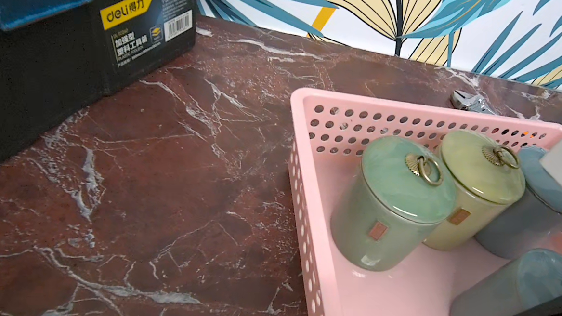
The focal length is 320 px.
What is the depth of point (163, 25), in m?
0.325
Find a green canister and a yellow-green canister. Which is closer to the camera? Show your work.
Green canister: at (398, 202), depth ~ 23.0 cm
Yellow-green canister: at (482, 164), depth ~ 27.3 cm
Comparison: 23.0 < 27.3
Closer to the camera: green canister
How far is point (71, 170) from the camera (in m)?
0.266
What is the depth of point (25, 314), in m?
0.205
